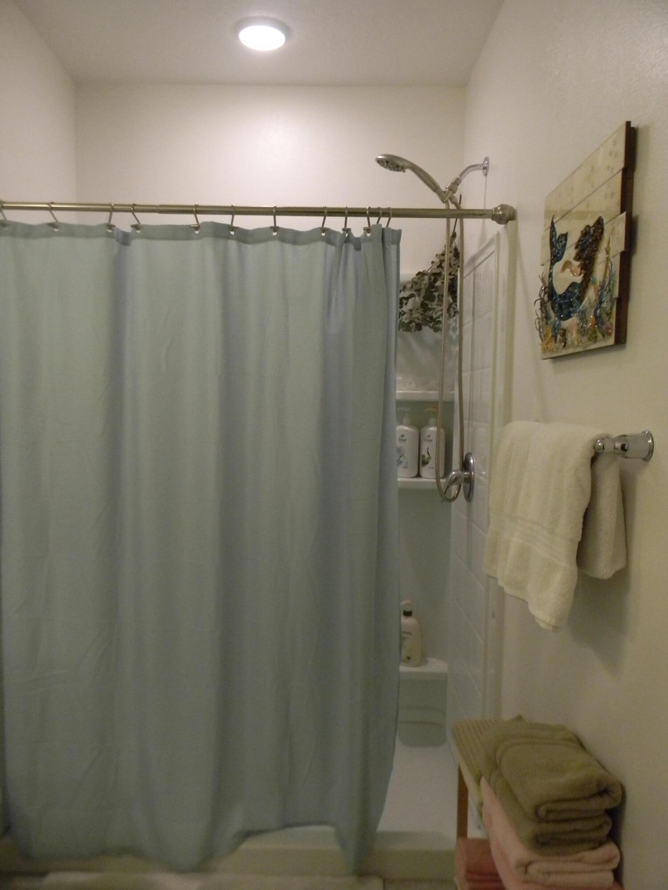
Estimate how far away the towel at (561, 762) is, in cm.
130.9
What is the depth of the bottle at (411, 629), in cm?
287.1
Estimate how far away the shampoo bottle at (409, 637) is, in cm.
287.1
